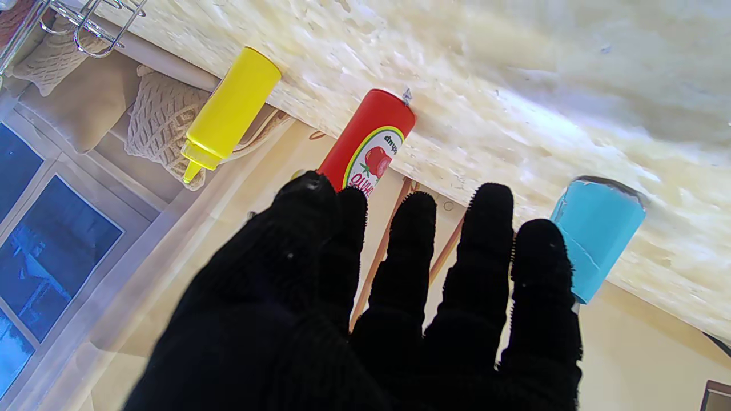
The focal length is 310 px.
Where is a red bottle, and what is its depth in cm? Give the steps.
Location: (372, 145)
Edge pixels: (347, 123), (395, 155)
Size in pixels = sqrt((395 - 347)^2 + (155 - 123)^2) = 58 px
True size: about 4.4 cm
Distance from the camera = focal length * true size / size in pixels = 310 * 4.4 / 58 = 23.5 cm
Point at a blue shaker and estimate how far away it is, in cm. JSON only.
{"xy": [597, 234], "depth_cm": 18.0}
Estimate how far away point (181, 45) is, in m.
0.50
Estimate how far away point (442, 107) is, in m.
0.21
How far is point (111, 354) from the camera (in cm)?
45.9
